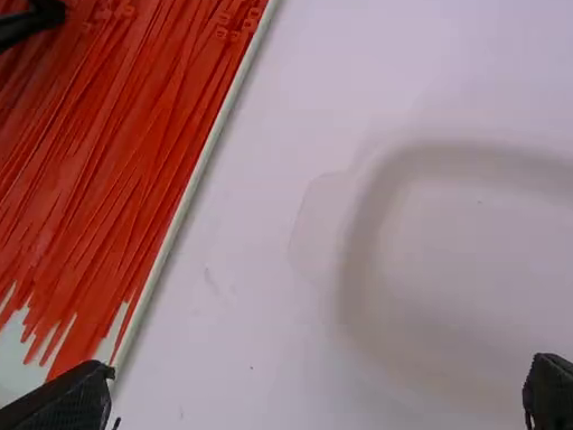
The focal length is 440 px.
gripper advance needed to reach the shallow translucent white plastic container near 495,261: 5.8 inches.
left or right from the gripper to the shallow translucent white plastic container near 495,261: Right.
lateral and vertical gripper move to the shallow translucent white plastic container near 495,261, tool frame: 4.0 inches right, 2.3 inches down.
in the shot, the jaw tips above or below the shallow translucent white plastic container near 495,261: Below.
